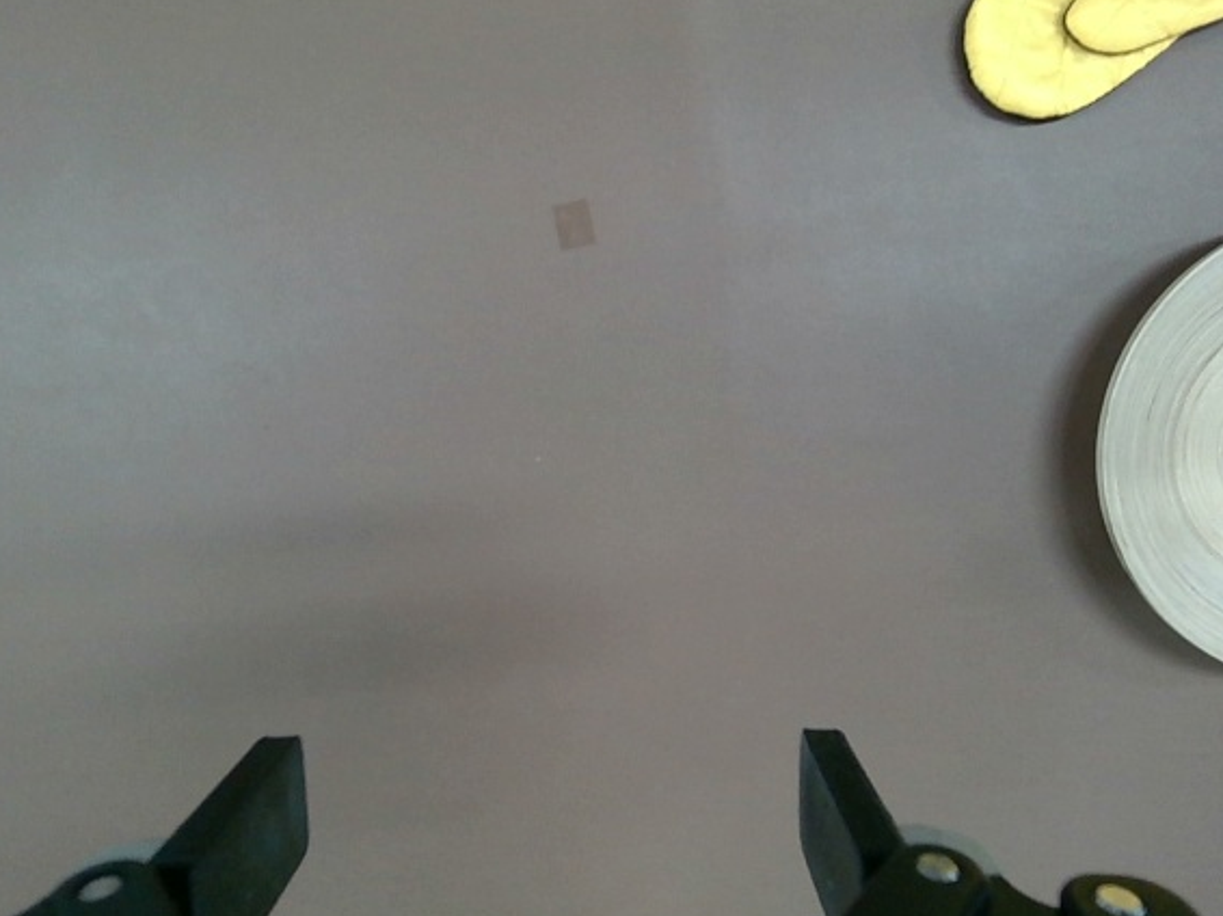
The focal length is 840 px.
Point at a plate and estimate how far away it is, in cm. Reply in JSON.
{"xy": [1195, 435], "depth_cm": 52.6}
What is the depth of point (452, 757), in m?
0.59
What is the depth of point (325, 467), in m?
0.57
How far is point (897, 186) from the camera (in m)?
0.54
